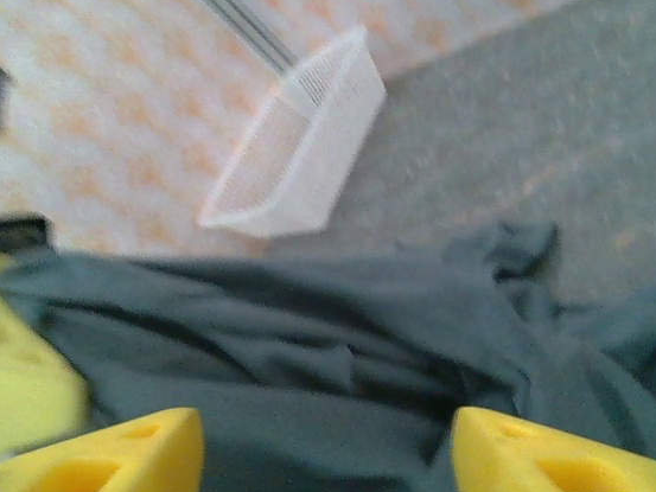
- Depth check: which is nearer the camera, the surface at (x=422, y=82) or the surface at (x=424, y=153)?
- the surface at (x=424, y=153)
- How far away from the viewer does the surface at (x=16, y=100) sit?
- 25.1 inches
- For the log: distance between the surface at (x=536, y=11) and the surface at (x=401, y=193)?
- 11.4 inches
- Give the range difference of the surface at (x=82, y=136) relative to the surface at (x=536, y=11).
- 3.8 inches
- please estimate depth for the surface at (x=401, y=193)
- 23.0 inches
- Give me the direct distance from the surface at (x=16, y=100) to the surface at (x=424, y=153).
- 22.1 inches
- How far from the camera would you say the surface at (x=641, y=185) is?
- 14.4 inches
- The surface at (x=422, y=82) from the surface at (x=641, y=185), distance?
- 15.9 inches
